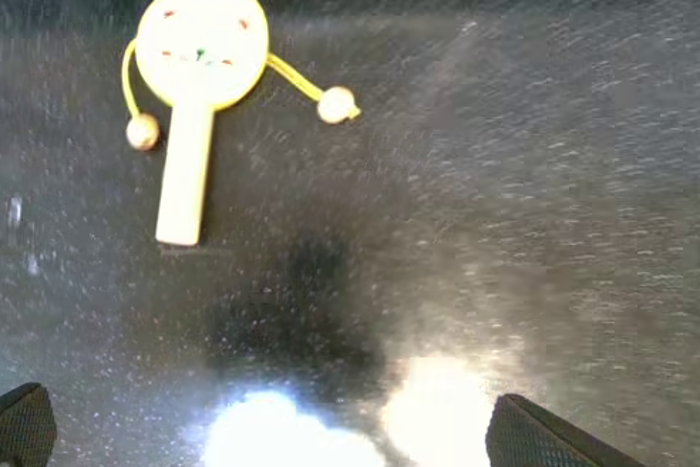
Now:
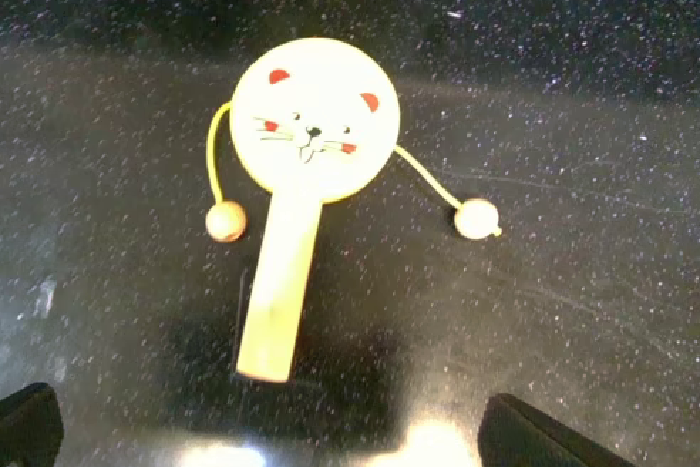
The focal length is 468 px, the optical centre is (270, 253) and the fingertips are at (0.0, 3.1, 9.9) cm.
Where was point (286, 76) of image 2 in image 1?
[175, 12]
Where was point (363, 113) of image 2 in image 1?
[238, 32]
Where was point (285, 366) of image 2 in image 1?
[193, 232]
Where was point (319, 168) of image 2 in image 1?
[207, 79]
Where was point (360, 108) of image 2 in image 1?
[236, 30]
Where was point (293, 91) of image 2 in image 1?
[183, 24]
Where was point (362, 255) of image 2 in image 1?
[253, 146]
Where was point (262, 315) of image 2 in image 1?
[170, 193]
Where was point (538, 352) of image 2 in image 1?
[401, 206]
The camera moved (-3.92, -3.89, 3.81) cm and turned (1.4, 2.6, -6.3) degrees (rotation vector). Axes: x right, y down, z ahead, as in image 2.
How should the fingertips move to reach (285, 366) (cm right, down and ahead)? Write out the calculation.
Match in image 1: (193, 232)
Lens distortion: small
Corrected for the turn = (193, 232) rotated by (-1.4, -2.6, 6.3) degrees = (173, 234)
Shift in y = 234 − 366 = -132 px
Pixels from centre = 234 − 253 = -19 px
Depth = (focal length × move down − pixels from centre × move ahead) / shift = (468 × (-3.89) − (-19) × 3.81) / (-132) = (-1820.52 − (-72.39)) / (-132) = -1748.13 / (-132) = 13.2 cm
Right of the camera = (x − centre x) × depth / focal length = (285 − 270) × 13.2 / 468 = 0.4 cm
Down from the camera = (y − centre y) × depth / focal length = (366 − 253) × 13.2 / 468 = 3.2 cm
Offset = (right, down, depth) − fingertips = (0.4, 3.2, 13.2) − (0.0, 3.1, 9.9) = (0.4, 0.1, 3.3) cm
Would closing now pinch that exact spot? no
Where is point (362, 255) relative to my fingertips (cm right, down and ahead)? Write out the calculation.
Match in image 1: (253, 146)
Lens distortion: small
Corrected for the turn = (253, 146) rotated by (-1.4, -2.6, 6.3) degrees = (243, 155)
Shift in x = 243 − 362 = -119 px
Pixels from centre = 243 − 270 = -27 px
Depth = (focal length × move right − pixels from centre × move ahead) / shift = (468 × (-3.92) − (-27) × 3.81) / (-119) = (-1834.56 − (-102.87)) / (-119) = -1731.69 / (-119) = 14.6 cm
Right of the camera = (x − centre x) × depth / focal length = (362 − 270) × 14.6 / 468 = 2.9 cm
Down from the camera = (y − centre y) × depth / focal length = (255 − 253) × 14.6 / 468 = 0.1 cm
Offset = (right, down, depth) − fingertips = (2.9, 0.1, 14.6) − (0.0, 3.1, 9.9) = (2.9, -3.0, 4.7) cm
Would closing now pinch that exact spot? no
